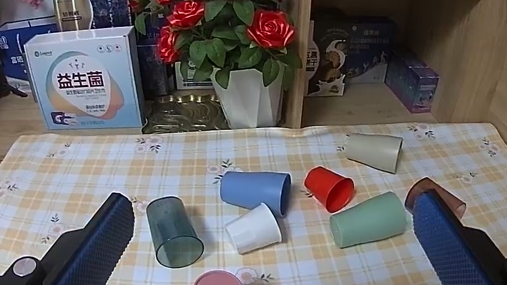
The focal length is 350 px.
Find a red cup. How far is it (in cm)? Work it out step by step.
Position in the image: (331, 188)
Endpoints: (316, 199), (340, 175)
Size in pixels = sqrt((340 - 316)^2 + (199 - 175)^2) = 34 px
Physical size: about 5.6 cm
Depth = focal length * physical size / size in pixels = 350 * 5.6 / 34 = 57.6 cm
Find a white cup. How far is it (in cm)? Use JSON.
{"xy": [256, 229], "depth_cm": 46.5}
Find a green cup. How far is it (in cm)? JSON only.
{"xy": [378, 218], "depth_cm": 47.7}
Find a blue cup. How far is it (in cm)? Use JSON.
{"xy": [240, 188], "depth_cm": 53.8}
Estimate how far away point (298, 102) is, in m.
0.726
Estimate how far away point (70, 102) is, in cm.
74.4
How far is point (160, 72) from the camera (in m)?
0.897
